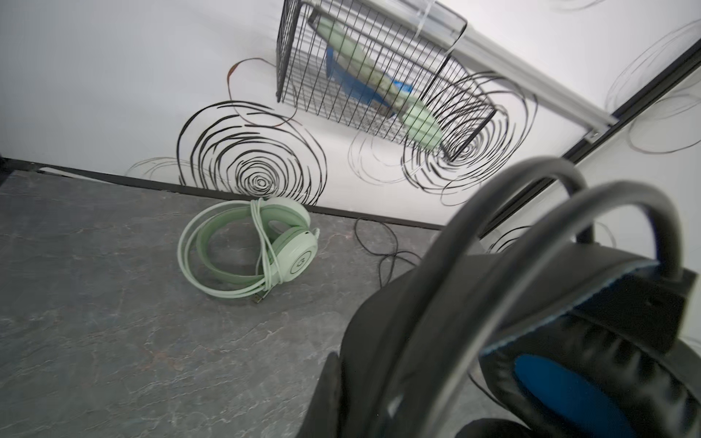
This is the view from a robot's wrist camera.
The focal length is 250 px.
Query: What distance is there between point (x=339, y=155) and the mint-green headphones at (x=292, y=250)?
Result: 25.7 centimetres
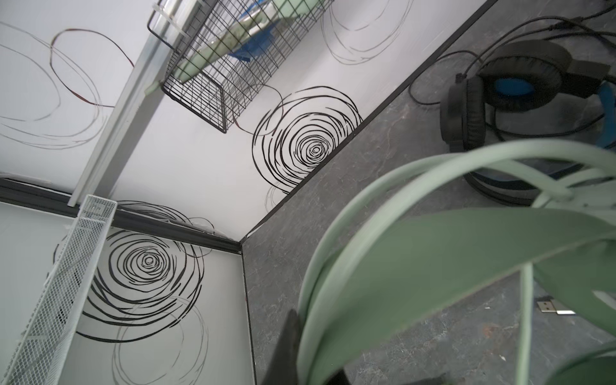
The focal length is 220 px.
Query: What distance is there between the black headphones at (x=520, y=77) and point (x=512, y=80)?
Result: 2.2 centimetres
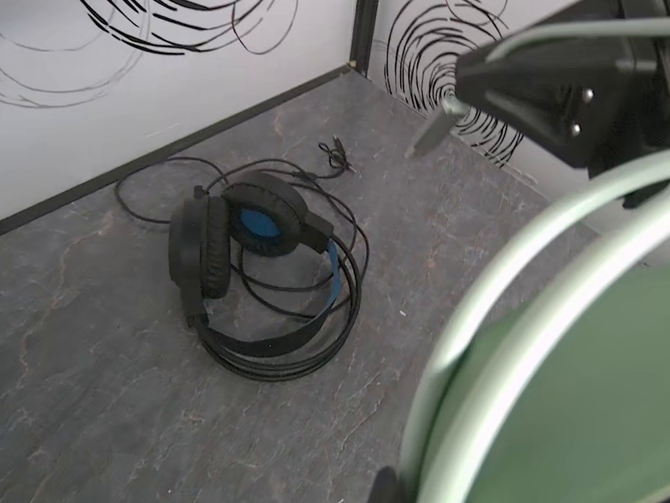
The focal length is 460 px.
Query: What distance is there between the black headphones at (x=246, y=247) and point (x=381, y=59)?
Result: 50.6 centimetres
